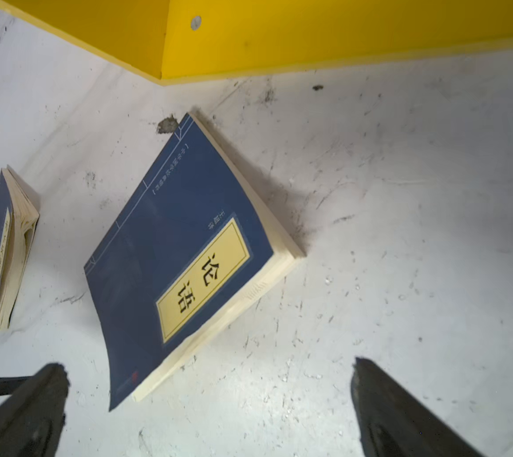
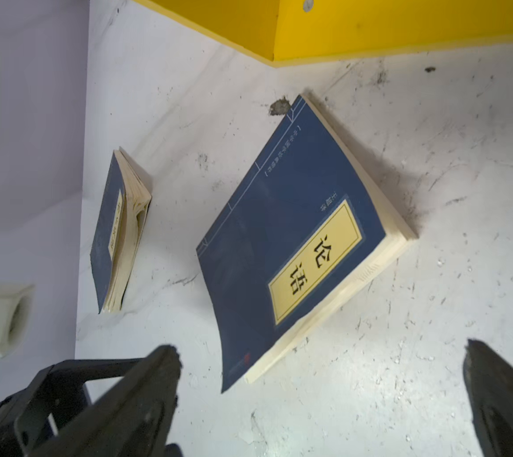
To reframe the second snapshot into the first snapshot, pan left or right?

right

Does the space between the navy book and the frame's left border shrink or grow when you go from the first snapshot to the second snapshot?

grow

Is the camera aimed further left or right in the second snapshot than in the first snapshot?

left

